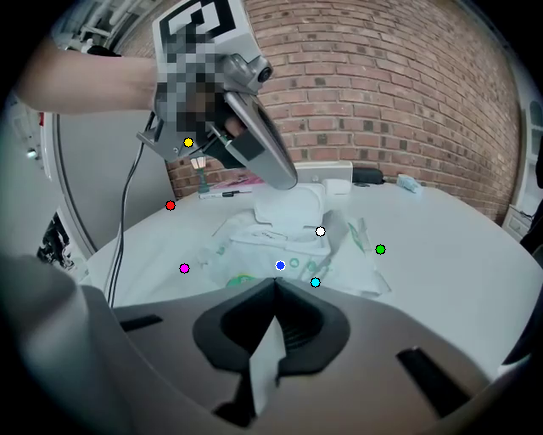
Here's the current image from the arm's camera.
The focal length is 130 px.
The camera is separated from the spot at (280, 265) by 0.10 meters.
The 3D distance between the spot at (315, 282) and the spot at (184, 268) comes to 0.17 meters.
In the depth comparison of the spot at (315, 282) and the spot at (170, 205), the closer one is the spot at (315, 282).
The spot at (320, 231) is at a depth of 0.13 meters.
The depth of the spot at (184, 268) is 0.15 meters.
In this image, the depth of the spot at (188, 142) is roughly 0.09 meters.
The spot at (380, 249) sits 0.14 meters from the camera.
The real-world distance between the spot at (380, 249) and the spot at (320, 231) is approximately 0.10 meters.
